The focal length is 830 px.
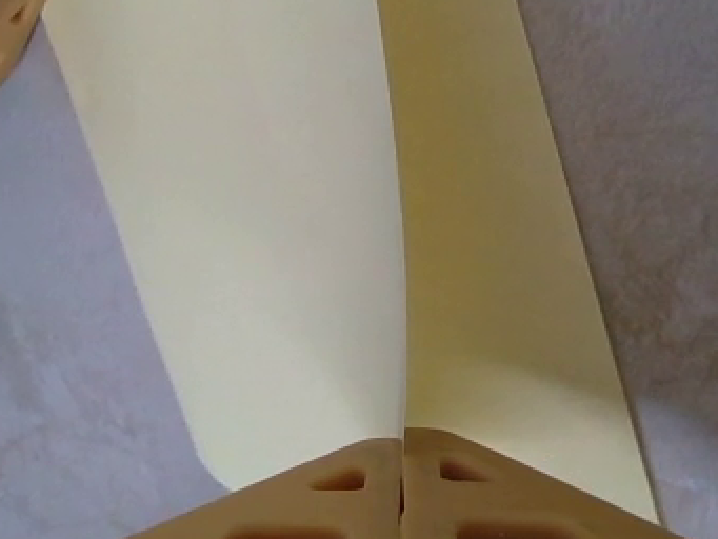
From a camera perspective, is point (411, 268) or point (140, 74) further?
point (140, 74)

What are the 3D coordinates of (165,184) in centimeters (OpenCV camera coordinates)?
(-3.4, -1.5, 14.5)

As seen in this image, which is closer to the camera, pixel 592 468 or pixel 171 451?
pixel 592 468

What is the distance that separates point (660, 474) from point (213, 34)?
0.276 feet

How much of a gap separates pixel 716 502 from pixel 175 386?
0.367 ft

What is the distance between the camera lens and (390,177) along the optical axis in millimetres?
107

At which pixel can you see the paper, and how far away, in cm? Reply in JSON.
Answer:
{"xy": [260, 95], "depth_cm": 11.8}

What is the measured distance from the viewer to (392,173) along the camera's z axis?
0.106 meters

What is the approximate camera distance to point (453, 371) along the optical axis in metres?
0.115

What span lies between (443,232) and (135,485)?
14.2cm

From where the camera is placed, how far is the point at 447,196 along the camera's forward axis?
0.102 m

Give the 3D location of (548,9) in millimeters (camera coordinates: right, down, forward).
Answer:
(20, -27, 83)

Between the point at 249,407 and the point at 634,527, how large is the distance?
9.6cm

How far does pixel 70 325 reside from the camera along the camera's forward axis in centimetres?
20.2

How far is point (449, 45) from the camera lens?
92mm

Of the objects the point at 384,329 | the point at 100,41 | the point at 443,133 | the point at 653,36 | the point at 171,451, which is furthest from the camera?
the point at 171,451

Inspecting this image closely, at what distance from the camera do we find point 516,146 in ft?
0.303

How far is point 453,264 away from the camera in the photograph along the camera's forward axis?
10.6 cm
